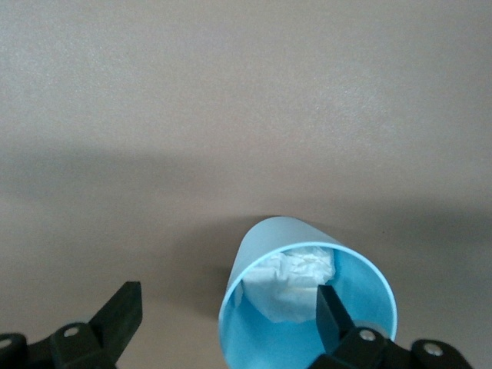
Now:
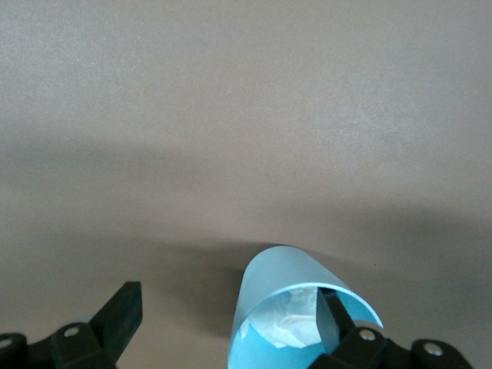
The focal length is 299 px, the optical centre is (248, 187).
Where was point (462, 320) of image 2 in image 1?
[479, 289]
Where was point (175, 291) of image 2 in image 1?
[171, 270]
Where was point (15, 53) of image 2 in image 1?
out of view
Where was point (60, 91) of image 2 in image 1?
[34, 57]
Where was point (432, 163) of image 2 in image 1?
[440, 118]
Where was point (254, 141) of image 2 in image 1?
[246, 102]
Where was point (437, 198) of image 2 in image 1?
[448, 157]
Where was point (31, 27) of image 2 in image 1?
out of view
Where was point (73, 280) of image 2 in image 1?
[61, 262]
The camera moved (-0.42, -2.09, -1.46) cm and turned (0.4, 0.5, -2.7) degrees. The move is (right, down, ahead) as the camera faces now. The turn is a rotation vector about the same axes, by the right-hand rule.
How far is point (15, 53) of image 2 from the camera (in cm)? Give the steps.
Same point in image 1: out of view, so can't triangulate
Depth by eye: about 18.9 cm
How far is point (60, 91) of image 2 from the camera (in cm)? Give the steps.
Same point in image 1: (34, 57)
Lens distortion: small
Corrected for the turn = (34, 57) rotated by (-0.4, -0.5, 2.7) degrees = (37, 49)
Parallax in y = 49 - 91 = -42 px
Pixels from centre = 49 - 187 = -138 px
Depth = (focal length * move down - pixels from centre * move ahead) / parallax = (299 * (-2.09) - (-138) * (-1.46)) / (-42) = (-624.91 - 201.48) / (-42) = -826.39 / (-42) = 19.7 cm
